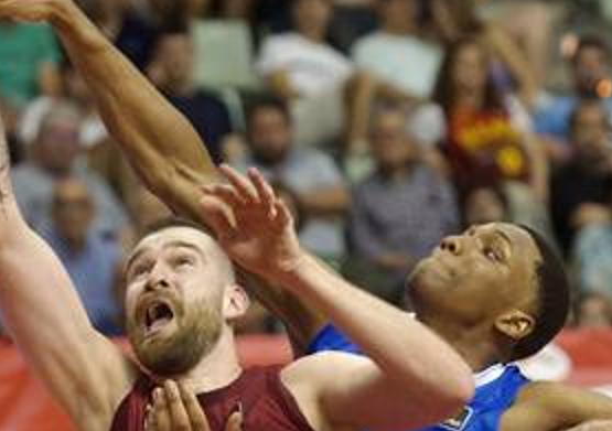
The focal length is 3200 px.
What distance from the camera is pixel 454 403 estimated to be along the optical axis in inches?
259

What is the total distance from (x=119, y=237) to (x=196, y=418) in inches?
366

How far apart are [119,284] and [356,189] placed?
170 centimetres

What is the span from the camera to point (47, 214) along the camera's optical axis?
48.7ft

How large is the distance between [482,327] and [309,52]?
9459 millimetres

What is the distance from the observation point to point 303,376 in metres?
6.95

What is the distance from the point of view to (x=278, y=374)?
7004 millimetres

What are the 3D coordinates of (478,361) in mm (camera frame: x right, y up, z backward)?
(410, -347, -7613)

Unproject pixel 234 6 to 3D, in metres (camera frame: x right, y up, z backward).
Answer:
(-0.39, 1.14, -17.39)

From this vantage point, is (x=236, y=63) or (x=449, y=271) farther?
(x=236, y=63)

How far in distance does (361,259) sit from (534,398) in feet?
24.1

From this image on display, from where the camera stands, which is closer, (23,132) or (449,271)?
(449,271)

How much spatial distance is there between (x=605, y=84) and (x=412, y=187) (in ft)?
7.02

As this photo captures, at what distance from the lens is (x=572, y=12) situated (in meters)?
18.9

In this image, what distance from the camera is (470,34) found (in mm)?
16904

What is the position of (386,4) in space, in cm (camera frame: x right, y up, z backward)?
(43, 114, -1725)

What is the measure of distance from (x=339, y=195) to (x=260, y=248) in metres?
9.28

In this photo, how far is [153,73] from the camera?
16007 mm

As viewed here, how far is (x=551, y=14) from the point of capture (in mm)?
18580

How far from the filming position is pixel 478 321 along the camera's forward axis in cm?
756

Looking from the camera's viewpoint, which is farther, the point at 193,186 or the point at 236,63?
the point at 236,63
